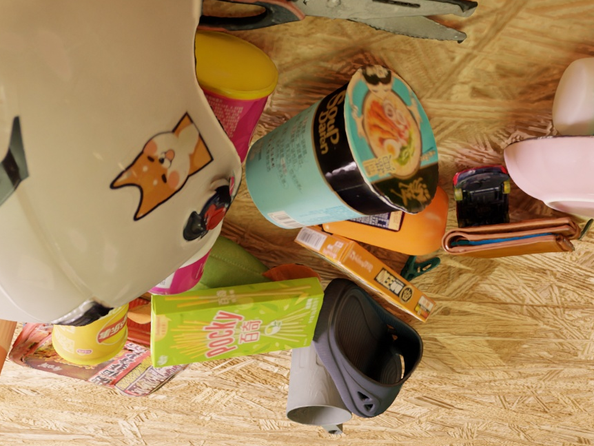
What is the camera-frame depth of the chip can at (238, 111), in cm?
47.6
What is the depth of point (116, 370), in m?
0.720
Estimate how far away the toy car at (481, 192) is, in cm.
55.9
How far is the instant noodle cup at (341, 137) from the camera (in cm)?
47.8
